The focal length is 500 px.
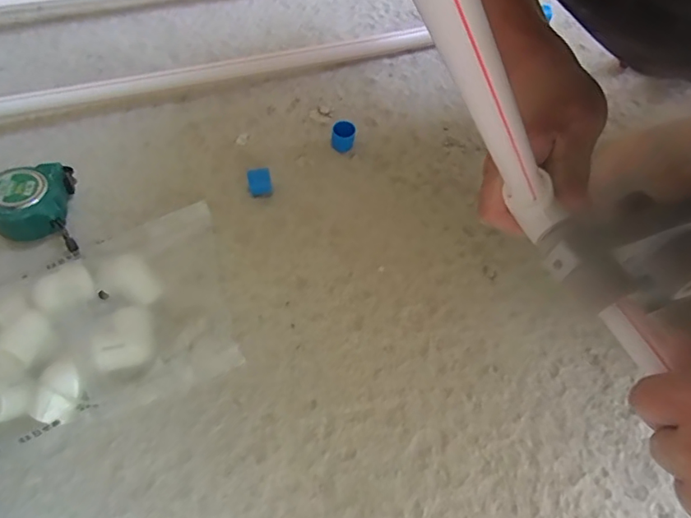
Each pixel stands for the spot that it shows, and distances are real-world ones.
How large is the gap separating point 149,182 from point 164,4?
0.276 m

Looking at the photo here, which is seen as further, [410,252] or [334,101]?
[334,101]

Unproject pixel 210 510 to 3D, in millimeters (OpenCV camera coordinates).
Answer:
(-91, 168, 330)

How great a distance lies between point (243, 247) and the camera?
1.424ft

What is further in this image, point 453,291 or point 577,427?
point 453,291

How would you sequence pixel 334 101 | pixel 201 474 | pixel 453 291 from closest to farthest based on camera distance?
pixel 201 474 < pixel 453 291 < pixel 334 101

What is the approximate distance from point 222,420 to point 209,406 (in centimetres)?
1.5

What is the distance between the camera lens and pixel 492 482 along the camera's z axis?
352 millimetres

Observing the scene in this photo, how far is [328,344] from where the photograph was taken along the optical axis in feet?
1.297

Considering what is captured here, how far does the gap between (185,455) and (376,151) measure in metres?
0.326

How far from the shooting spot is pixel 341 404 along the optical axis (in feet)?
1.223

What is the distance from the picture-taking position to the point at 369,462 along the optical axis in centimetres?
35.3

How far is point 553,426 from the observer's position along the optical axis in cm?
37.3

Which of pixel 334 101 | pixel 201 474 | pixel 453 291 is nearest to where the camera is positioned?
pixel 201 474

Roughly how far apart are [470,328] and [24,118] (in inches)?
18.72

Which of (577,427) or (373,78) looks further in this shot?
(373,78)

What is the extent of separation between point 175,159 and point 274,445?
0.946 ft

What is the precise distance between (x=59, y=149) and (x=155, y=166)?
0.101m

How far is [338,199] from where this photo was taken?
47.2cm

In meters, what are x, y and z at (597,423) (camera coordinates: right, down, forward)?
(0.185, 0.121, 0.376)

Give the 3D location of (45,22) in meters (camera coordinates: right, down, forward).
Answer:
(-0.354, -0.279, 0.578)

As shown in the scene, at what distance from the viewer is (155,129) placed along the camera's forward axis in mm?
508

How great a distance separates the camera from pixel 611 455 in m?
0.364
